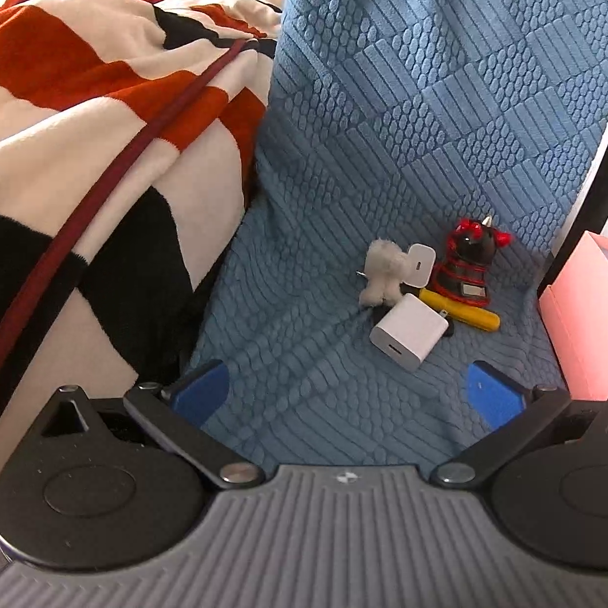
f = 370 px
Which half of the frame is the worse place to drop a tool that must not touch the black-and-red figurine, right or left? right
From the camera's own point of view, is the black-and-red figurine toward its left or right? right
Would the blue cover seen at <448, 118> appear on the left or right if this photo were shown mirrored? left
